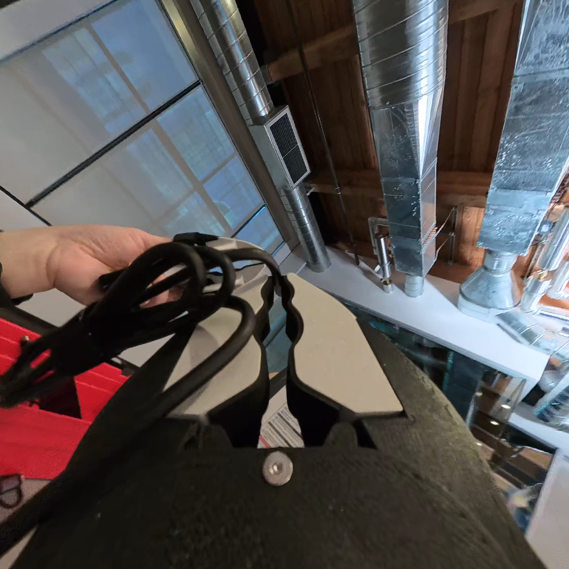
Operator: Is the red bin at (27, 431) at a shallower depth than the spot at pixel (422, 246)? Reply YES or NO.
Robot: YES
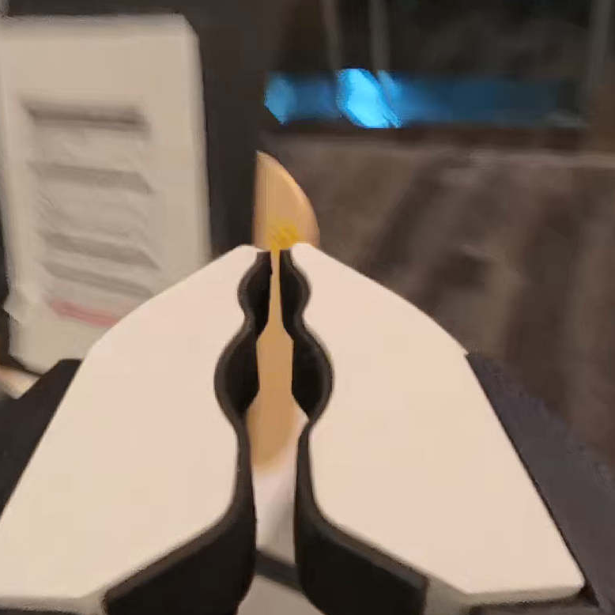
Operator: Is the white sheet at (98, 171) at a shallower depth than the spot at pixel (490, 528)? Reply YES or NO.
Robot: NO
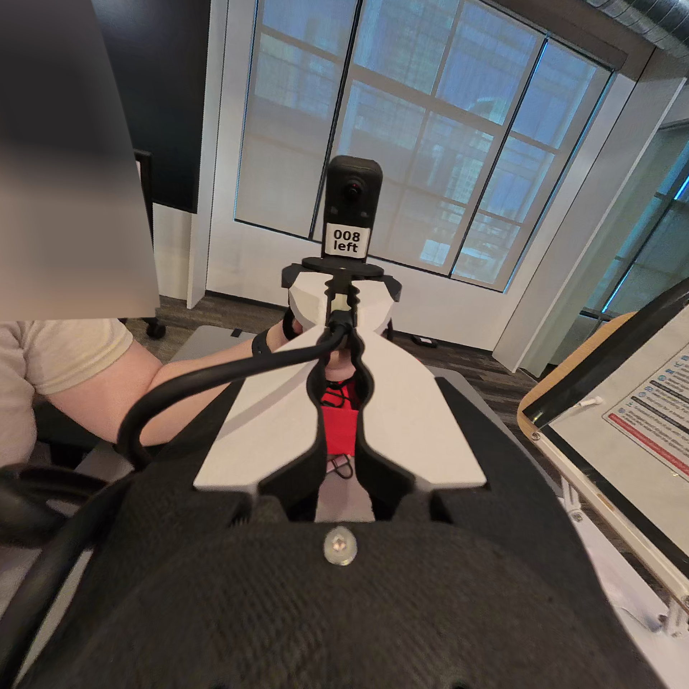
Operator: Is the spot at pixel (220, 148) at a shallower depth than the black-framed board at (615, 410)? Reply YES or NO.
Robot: NO
